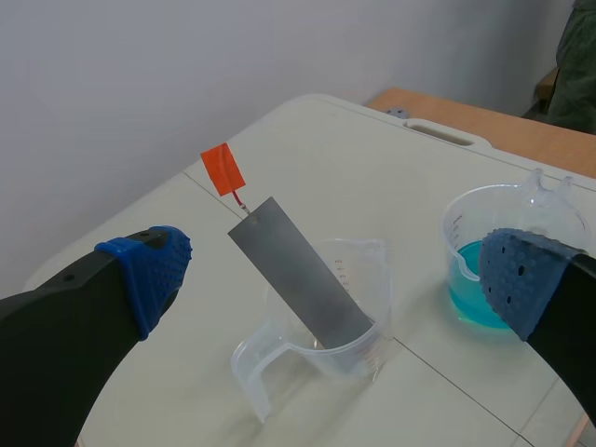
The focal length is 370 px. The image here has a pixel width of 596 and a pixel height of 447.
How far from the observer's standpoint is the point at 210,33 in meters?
0.630

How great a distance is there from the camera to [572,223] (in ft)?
0.835

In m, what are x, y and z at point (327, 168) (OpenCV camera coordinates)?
(0.035, -0.085, 0.492)

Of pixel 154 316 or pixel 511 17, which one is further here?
pixel 511 17

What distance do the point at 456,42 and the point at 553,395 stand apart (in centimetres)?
113.4

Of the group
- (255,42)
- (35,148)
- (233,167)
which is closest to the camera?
(233,167)

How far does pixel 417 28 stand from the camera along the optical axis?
964 mm

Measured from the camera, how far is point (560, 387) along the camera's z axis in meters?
0.258

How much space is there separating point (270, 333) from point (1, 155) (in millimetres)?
519

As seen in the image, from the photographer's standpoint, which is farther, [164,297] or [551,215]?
[551,215]

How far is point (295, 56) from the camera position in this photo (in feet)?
2.496

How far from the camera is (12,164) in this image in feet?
1.750

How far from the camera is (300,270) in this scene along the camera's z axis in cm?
28.3

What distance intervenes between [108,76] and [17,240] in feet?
0.988

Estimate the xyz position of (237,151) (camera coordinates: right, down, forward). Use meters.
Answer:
(-0.099, -0.125, 0.573)

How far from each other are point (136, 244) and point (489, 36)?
58.01 inches

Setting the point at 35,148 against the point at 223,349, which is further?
the point at 35,148

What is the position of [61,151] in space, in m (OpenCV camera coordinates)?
(-0.374, -0.125, 0.567)

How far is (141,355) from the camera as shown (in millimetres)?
361

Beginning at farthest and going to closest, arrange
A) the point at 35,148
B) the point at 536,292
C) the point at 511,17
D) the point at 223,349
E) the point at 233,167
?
1. the point at 511,17
2. the point at 35,148
3. the point at 223,349
4. the point at 233,167
5. the point at 536,292

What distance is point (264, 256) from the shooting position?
27.3cm

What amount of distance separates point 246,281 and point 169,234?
296 millimetres
